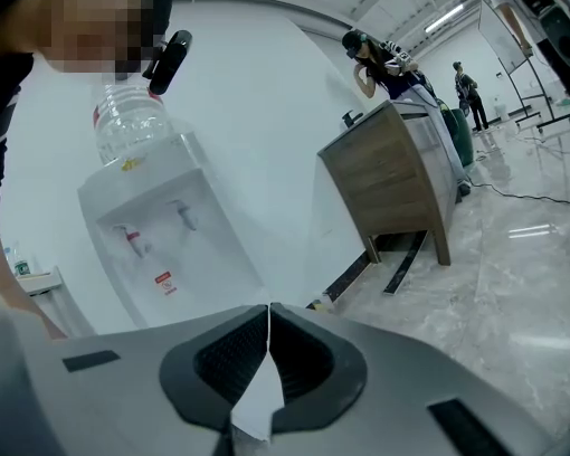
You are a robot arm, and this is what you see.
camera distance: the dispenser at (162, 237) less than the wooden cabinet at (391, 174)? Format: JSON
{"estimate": true}

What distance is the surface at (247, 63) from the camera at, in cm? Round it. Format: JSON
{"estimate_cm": 75}

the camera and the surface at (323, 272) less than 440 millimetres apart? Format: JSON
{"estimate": false}

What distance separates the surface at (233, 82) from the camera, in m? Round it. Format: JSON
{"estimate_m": 0.70}

